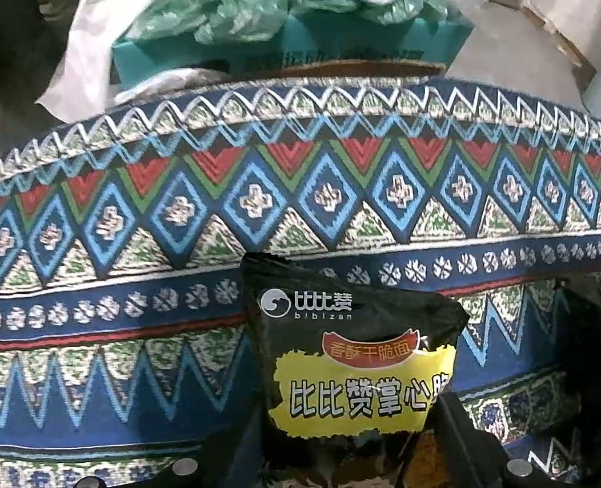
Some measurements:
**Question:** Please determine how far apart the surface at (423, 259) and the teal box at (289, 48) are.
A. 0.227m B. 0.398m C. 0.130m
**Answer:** A. 0.227m

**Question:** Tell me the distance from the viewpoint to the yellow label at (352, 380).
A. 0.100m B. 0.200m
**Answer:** A. 0.100m

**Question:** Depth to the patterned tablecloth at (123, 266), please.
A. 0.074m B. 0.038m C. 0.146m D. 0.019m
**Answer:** C. 0.146m

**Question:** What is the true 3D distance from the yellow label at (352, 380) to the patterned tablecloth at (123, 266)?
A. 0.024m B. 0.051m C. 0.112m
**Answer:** C. 0.112m

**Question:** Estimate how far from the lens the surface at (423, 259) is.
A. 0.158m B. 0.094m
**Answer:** A. 0.158m

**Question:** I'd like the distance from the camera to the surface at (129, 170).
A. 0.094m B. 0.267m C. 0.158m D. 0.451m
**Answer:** C. 0.158m

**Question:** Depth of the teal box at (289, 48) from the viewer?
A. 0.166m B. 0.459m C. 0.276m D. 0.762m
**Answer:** C. 0.276m

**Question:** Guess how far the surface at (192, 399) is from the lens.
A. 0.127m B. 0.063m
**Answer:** A. 0.127m

